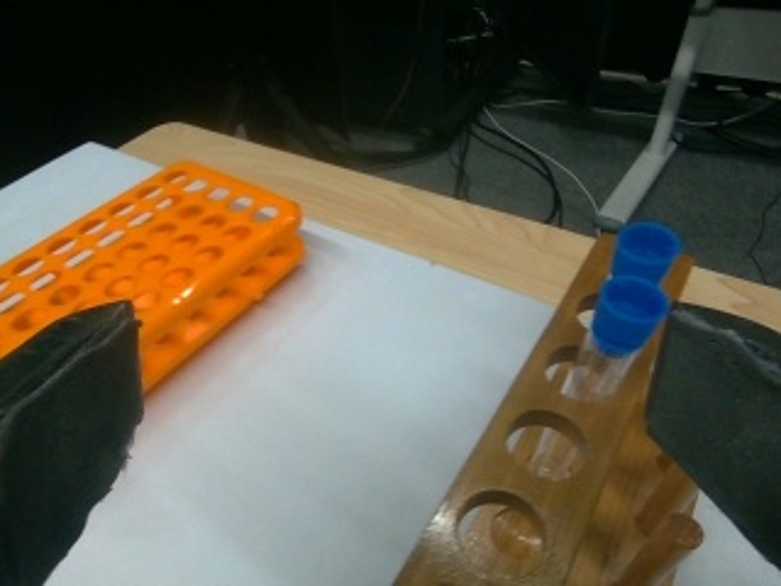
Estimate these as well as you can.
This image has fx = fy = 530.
camera-to-orange rack at (189, 245) distance:
12.4 inches
distance from camera to the glossy brown wooden rack at (545, 540):
5.3 inches
true length of the blue cap at (630, 311):
0.8 inches
